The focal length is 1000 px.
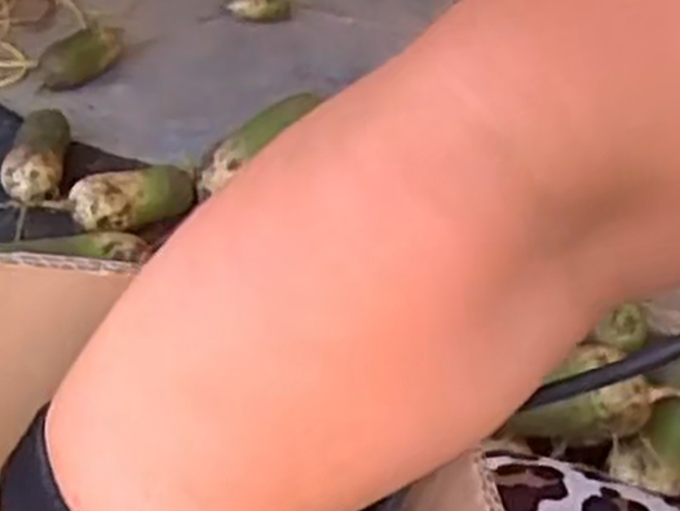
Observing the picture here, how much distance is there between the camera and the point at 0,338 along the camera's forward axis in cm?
29.8

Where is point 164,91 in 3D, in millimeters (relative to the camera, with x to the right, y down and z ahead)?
(-226, -211, 1262)

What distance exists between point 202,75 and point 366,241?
111.3cm

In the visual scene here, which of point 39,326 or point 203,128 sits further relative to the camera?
point 203,128

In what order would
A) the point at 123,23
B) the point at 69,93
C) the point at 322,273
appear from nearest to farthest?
the point at 322,273 < the point at 69,93 < the point at 123,23

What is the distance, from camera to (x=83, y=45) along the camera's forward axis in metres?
1.183

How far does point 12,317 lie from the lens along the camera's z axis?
0.293 metres

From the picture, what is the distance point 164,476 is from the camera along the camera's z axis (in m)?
0.230

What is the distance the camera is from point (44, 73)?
1.184 metres

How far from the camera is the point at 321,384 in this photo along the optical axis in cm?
22.4

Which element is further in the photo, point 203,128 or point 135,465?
point 203,128

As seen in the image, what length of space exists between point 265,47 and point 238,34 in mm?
52

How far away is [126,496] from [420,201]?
0.096 m

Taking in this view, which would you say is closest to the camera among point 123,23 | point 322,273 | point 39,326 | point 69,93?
point 322,273

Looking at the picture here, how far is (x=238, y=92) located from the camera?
1267 mm

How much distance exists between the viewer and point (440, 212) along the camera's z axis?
21.2 cm

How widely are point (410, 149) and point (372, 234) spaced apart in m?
0.020

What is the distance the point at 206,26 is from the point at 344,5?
225mm

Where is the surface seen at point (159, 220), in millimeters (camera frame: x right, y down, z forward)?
(-193, -38, 1059)

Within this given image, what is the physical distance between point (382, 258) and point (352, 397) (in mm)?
33

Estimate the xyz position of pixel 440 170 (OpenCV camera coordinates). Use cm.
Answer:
(2.1, -1.8, 21.2)

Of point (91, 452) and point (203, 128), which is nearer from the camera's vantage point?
point (91, 452)

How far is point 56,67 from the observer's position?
1.185m
